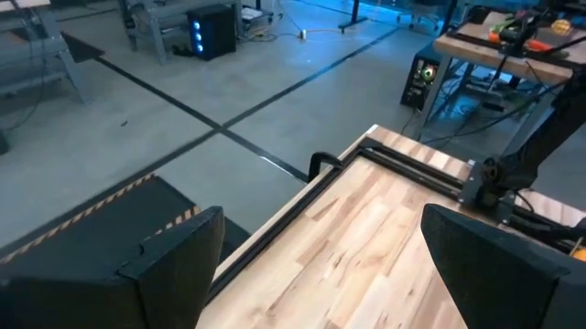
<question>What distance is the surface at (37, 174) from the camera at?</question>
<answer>6.7 ft.</answer>
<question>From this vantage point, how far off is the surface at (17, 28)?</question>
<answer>8.3 ft.</answer>
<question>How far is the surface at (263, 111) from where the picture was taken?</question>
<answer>9.2 ft.</answer>
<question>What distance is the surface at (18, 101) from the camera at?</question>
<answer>8.9 ft.</answer>
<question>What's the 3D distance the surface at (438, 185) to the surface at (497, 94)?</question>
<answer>7.8 ft.</answer>
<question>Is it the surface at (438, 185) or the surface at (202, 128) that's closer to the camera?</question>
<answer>The surface at (438, 185).</answer>
